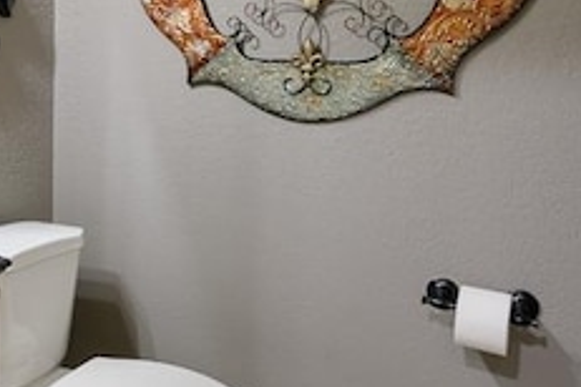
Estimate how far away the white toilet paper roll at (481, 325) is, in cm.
140.8
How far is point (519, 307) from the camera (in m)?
1.451
